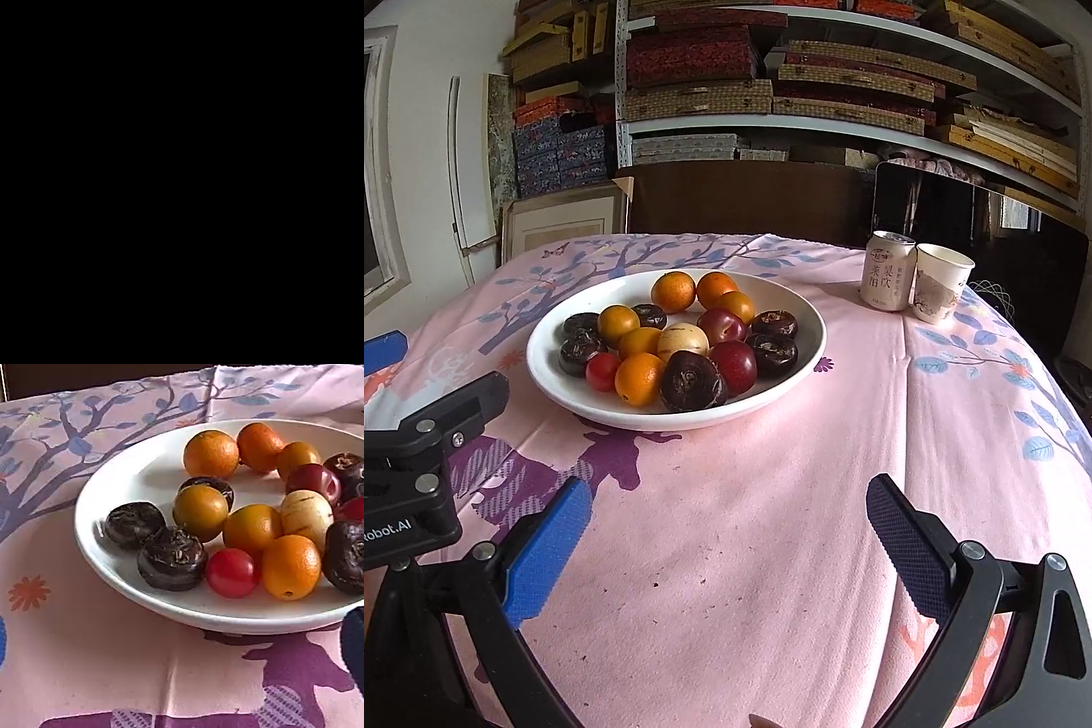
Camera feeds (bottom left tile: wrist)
What's the depth to the white bowl seen at [138, 459]? Approximately 360 mm.
Could a parallel gripper set to 60 mm close around the small red tomato seen at [232, 573]? (Y/N) Y.
